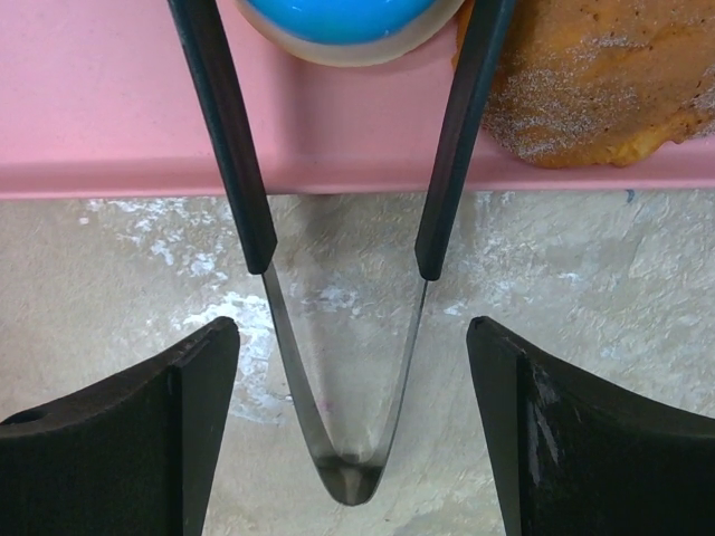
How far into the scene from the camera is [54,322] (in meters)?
0.18

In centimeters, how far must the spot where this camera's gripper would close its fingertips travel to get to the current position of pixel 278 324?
3.8

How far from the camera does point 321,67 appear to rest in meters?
0.14

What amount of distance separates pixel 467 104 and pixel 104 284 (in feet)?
0.46

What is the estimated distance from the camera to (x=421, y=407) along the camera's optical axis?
19.3 centimetres

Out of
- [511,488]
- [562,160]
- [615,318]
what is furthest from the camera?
[615,318]

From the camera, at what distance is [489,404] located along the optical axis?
0.13m

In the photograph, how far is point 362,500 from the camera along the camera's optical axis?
20.9cm

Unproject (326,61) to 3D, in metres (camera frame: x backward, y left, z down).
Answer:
(-0.122, 0.008, -0.052)

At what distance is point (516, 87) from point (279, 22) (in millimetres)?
62

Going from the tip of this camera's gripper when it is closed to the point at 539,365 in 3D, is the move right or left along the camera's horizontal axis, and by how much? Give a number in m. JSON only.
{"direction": "right", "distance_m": 0.039}

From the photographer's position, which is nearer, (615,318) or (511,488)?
(511,488)

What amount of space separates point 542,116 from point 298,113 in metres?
0.07

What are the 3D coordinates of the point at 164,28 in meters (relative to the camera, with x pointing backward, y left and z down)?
(-0.139, 0.055, -0.069)

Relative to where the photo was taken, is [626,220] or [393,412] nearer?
[626,220]

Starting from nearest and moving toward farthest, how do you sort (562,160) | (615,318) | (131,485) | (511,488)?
(131,485), (511,488), (562,160), (615,318)

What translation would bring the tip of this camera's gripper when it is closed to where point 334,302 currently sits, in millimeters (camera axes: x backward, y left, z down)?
(-26, 7, -5)

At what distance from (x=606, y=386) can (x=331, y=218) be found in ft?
0.33

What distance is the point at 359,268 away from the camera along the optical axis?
170 millimetres

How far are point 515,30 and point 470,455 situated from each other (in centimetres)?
16.0

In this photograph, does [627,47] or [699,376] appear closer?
[627,47]

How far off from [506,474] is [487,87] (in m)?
0.09

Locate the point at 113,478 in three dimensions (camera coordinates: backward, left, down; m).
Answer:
(-0.074, 0.038, 0.033)

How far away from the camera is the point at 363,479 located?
0.21m

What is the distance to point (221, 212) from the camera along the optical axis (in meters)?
0.16

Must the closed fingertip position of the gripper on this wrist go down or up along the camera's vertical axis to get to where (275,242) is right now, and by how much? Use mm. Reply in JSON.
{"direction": "up", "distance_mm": 25}

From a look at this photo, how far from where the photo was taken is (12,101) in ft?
0.49
